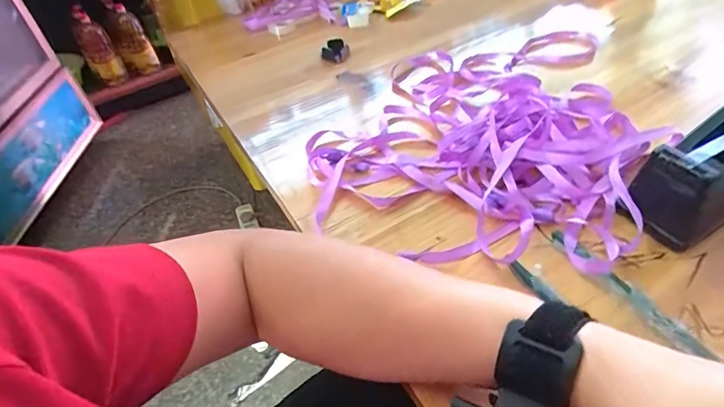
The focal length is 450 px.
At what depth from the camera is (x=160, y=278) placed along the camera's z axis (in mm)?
253

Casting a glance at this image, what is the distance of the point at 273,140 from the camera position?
63.3 cm

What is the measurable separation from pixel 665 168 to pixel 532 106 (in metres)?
0.145

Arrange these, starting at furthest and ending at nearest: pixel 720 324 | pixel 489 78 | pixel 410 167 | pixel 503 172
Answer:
pixel 489 78, pixel 410 167, pixel 503 172, pixel 720 324

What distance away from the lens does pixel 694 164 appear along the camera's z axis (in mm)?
311

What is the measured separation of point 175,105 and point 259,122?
1.771 meters

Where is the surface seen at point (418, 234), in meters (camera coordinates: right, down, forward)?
(0.047, 0.027, 0.382)

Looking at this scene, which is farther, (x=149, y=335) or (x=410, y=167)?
(x=410, y=167)

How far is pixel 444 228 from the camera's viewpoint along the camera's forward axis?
382 mm

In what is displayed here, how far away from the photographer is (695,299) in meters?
0.315

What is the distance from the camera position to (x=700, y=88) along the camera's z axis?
0.507 metres

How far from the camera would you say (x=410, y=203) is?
0.409 m

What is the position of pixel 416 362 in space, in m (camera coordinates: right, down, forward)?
(0.032, 0.092, 0.264)

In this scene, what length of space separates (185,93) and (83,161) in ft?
1.806

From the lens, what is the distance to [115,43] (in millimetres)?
2222

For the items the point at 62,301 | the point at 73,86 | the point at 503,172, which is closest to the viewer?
the point at 62,301

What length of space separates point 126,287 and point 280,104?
375 mm

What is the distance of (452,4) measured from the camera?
0.722 meters

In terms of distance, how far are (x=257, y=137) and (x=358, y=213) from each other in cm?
26.9

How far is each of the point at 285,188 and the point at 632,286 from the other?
1.711 feet

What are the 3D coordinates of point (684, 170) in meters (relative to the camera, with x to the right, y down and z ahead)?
(0.223, -0.023, 0.313)

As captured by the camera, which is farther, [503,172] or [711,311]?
[503,172]

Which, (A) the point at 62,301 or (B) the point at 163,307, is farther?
(B) the point at 163,307
